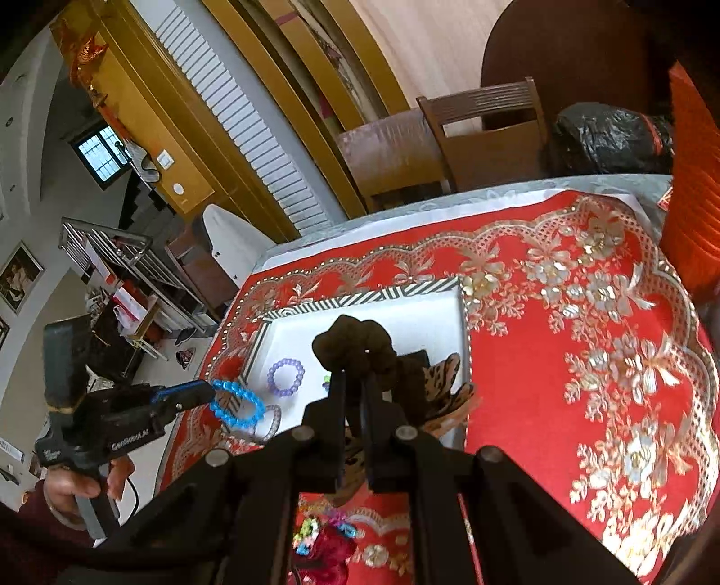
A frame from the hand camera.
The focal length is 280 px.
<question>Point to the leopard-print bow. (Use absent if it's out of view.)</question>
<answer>x=360, y=344</answer>
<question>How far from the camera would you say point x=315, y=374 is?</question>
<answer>382 millimeters, roughly.</answer>
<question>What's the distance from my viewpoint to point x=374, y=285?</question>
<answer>I'd say 449 millimeters.</answer>
